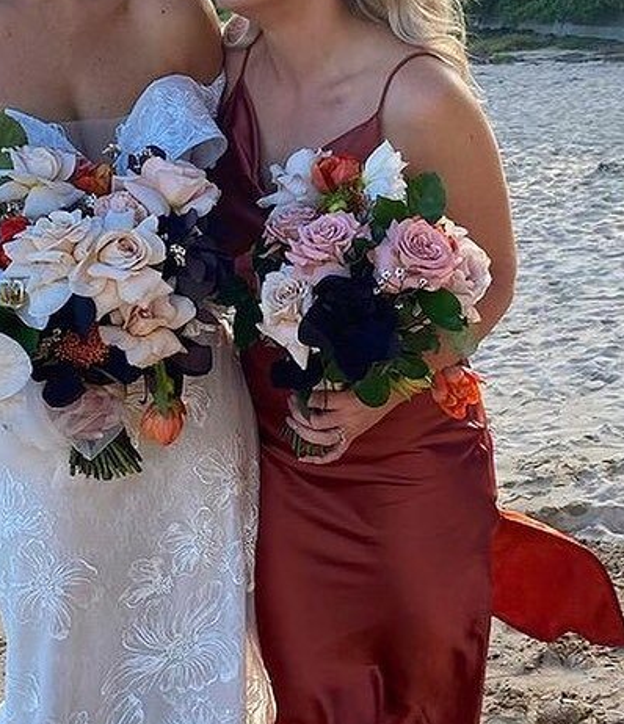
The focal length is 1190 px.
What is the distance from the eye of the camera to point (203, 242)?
210 cm

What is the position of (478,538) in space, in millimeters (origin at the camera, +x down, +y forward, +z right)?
(365, 2481, 346)

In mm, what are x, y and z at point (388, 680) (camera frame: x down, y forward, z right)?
(668, 2508, 159)

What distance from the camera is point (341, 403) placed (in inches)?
87.7

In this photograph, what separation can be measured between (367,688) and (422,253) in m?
0.97

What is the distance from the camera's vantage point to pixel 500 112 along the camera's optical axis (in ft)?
61.2

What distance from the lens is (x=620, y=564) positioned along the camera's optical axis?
4552mm

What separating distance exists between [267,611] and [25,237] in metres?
1.03

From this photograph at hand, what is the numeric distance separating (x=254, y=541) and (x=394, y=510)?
33 centimetres

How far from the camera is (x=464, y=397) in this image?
2347 mm

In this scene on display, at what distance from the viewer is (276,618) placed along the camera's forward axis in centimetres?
252

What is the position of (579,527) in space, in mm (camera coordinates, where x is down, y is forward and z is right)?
(672, 4867, 1086)

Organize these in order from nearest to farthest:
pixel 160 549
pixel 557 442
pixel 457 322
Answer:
pixel 457 322
pixel 160 549
pixel 557 442

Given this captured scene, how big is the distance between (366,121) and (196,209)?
1.47 feet

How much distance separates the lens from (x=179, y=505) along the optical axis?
2.44 meters

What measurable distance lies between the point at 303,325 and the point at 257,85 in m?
0.73

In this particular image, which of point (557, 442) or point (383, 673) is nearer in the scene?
point (383, 673)

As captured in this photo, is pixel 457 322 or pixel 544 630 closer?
pixel 457 322

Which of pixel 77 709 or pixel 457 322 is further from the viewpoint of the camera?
pixel 77 709

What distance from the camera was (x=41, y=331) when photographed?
1977mm

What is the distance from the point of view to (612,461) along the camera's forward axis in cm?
543

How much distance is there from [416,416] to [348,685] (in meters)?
0.58

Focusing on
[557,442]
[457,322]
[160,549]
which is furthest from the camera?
[557,442]
